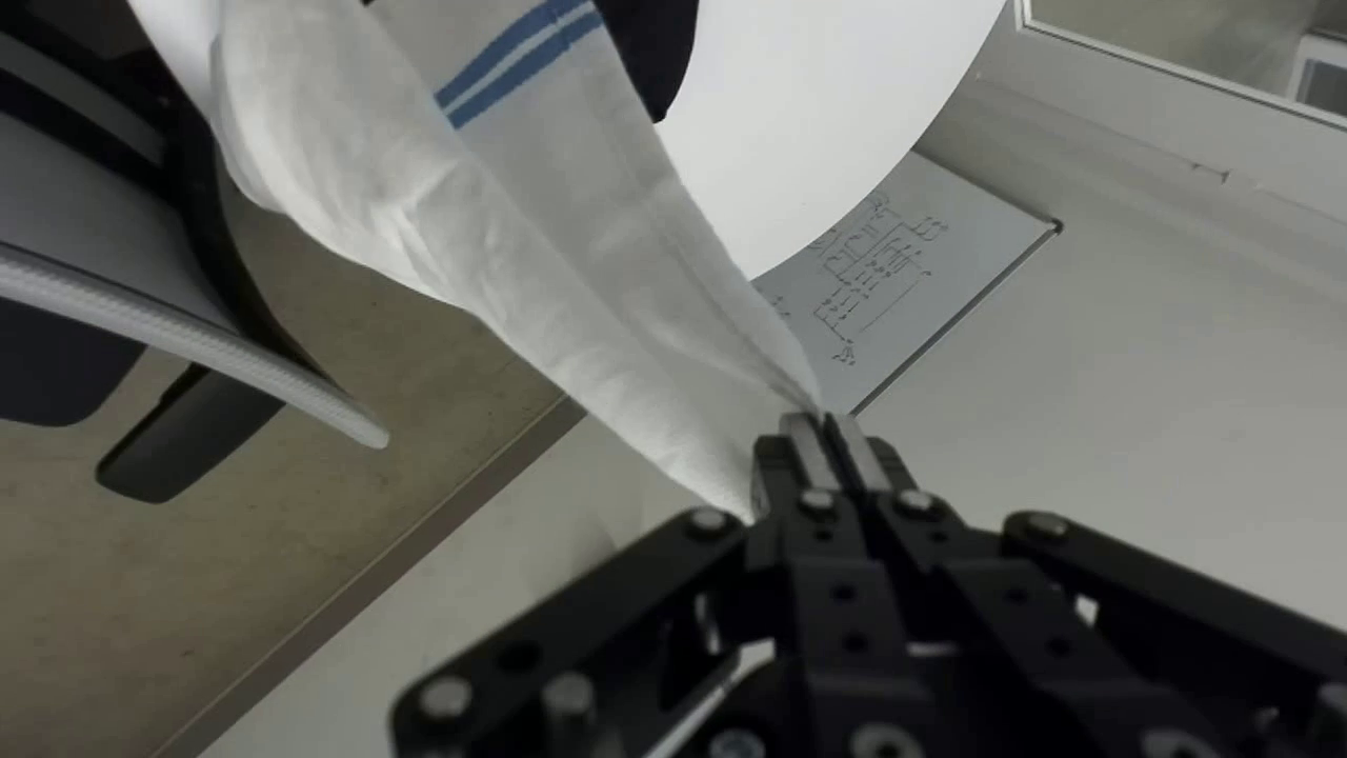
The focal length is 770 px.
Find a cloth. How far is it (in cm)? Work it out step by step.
Position in the image: (493, 187)
Endpoints: (456, 305), (619, 59)
Apparent span = √((619 − 456)² + (305 − 59)²) = 295 px
Physical span ≈ 7.8 cm
Distance = focal length × physical span ÷ apparent span = 770 × 7.8 ÷ 295 = 20.4 cm
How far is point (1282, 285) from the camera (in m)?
1.32
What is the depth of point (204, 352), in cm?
36.3
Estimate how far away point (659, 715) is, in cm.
10.9
